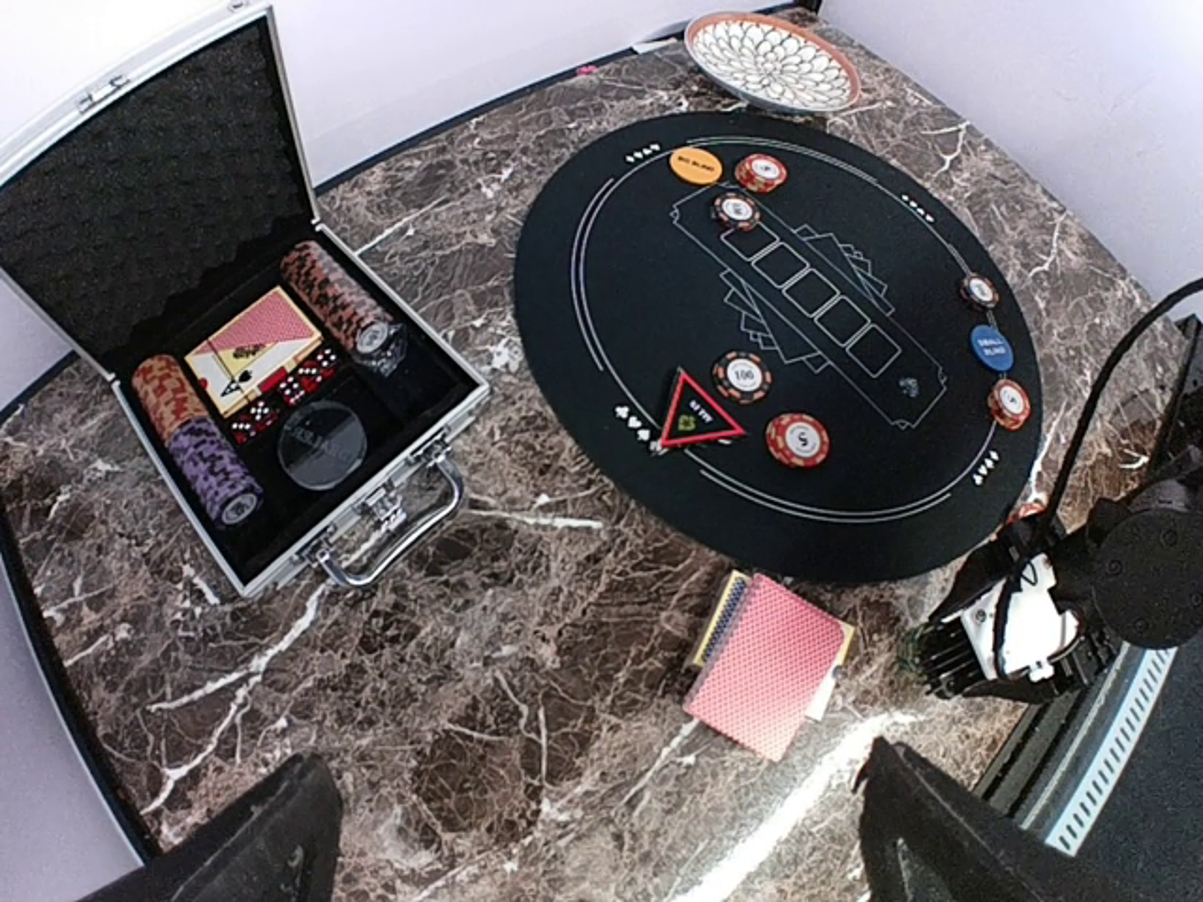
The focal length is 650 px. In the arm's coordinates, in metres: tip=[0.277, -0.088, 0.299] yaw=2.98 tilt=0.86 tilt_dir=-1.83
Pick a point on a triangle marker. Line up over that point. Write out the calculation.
Triangle marker: at (696, 421)
Going straight down, the gripper lands at: (547, 753)
Offset right in the picture ≈ 0.103 m
Offset up in the picture ≈ 0.216 m
Picture right, in the arm's axes = (cos(yaw), sin(yaw)) = (cos(2.98), sin(2.98)) = (-0.987, 0.161)
Picture up, in the arm's axes = (-sin(yaw), cos(yaw)) = (-0.161, -0.987)
Move = offset right * picture right + offset up * picture up = 0.103 * (-0.987, 0.161) + 0.216 * (-0.161, -0.987) = (-0.136, -0.197) m
Goal = tip + move = (0.277, -0.088) + (-0.136, -0.197) = (0.141, -0.285) m
Distance to move = sqrt((-0.136)^2 + (-0.197)^2) = 0.239 m
Lined up already (within 0.02 m)? 0.239 >= 0.02, so no
